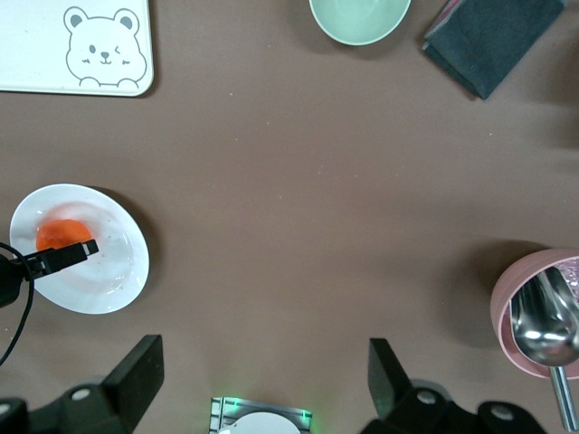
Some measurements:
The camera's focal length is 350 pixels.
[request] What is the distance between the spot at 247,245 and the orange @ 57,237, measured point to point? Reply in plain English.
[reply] distance from the spot at 247,245 to the orange @ 57,237 is roughly 30.2 cm
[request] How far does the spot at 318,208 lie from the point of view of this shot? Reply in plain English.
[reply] Relative to the camera, the spot at 318,208 sits at a depth of 53.7 cm.
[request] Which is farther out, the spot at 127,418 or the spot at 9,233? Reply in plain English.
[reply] Seen from the camera, of the spot at 127,418 and the spot at 9,233 the further one is the spot at 9,233.
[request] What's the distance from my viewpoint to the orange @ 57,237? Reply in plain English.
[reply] In this image, the depth of the orange @ 57,237 is roughly 55.2 cm.
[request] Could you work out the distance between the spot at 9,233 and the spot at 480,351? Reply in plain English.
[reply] The spot at 480,351 lies at a distance from the spot at 9,233 of about 82.6 cm.
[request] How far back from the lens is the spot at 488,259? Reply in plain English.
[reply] The picture puts the spot at 488,259 at a depth of 54.5 cm.
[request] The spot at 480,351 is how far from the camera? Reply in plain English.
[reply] Measured from the camera, the spot at 480,351 is 59.7 cm away.
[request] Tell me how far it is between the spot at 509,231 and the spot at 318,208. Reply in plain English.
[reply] The direct distance between the spot at 509,231 and the spot at 318,208 works out to 29.2 cm.
